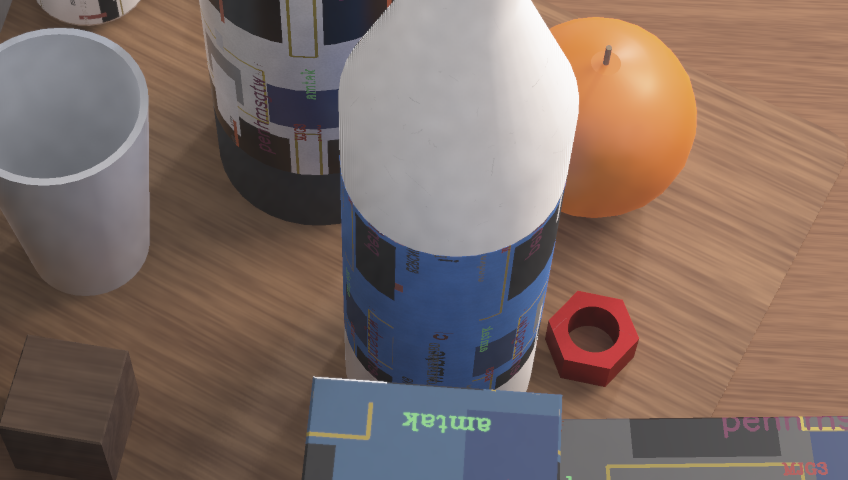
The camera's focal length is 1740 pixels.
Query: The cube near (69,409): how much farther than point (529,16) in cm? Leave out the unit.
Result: 14.0
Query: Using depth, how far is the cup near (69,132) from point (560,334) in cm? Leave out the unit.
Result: 21.5
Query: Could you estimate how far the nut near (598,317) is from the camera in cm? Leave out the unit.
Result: 71.2
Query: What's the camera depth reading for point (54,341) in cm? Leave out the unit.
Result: 66.5
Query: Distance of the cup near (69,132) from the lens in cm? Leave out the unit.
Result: 70.7
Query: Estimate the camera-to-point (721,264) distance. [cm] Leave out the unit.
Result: 73.7
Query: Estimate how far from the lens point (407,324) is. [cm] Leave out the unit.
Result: 60.8
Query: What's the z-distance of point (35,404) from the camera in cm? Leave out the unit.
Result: 65.2
